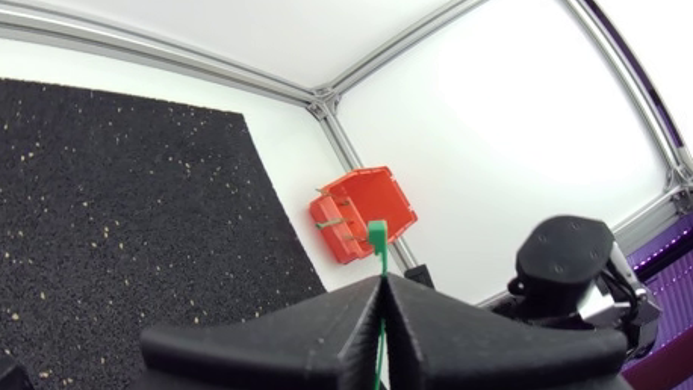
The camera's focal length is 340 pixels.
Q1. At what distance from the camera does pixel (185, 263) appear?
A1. 14 inches

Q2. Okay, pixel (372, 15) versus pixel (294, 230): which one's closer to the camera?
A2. Pixel (294, 230)

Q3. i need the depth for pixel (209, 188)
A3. 18 inches

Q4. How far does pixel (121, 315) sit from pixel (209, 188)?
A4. 9 inches

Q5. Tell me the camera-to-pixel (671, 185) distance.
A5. 22 inches

